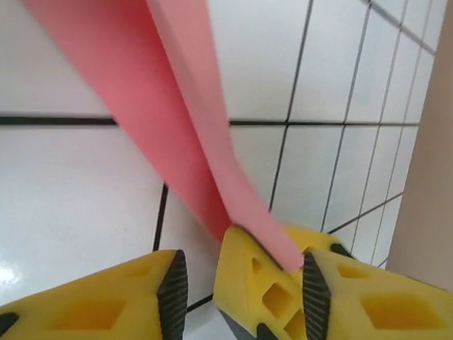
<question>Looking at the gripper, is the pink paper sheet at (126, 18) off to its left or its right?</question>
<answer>Left, as far as I can tell.</answer>
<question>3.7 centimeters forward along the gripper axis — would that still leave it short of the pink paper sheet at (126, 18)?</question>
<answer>Yep</answer>
